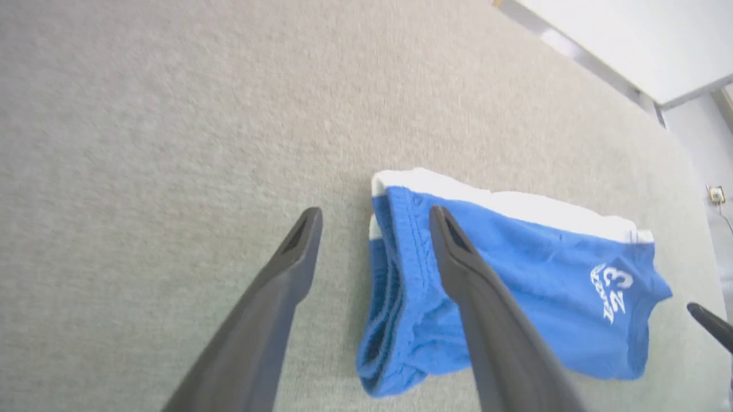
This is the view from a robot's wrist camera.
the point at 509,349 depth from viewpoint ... 5.8 cm
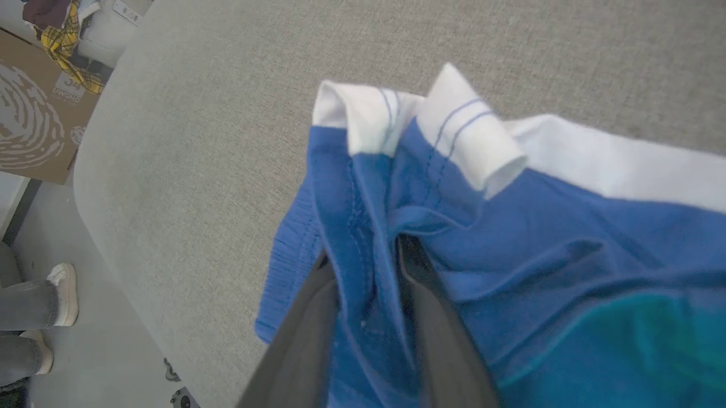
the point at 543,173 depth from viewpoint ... 10.9 cm
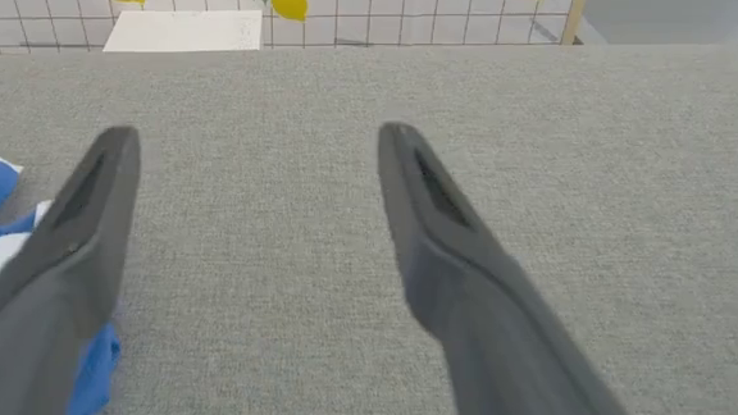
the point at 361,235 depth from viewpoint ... 28.9 cm
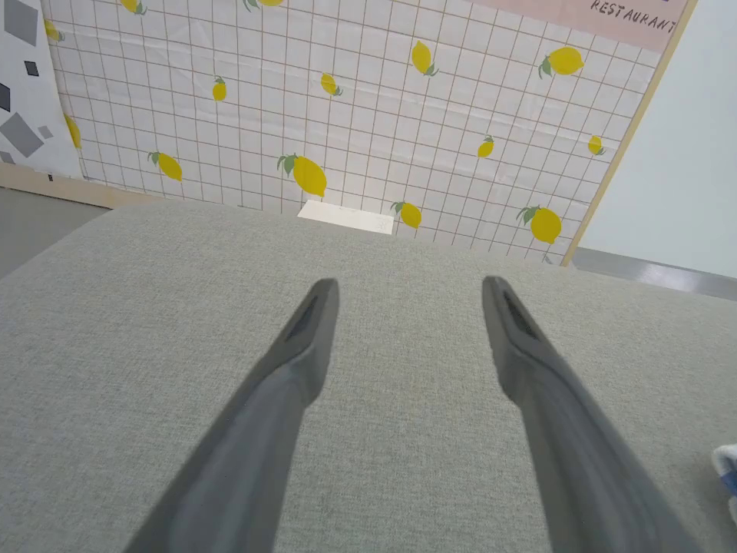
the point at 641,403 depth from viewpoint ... 25.1 cm
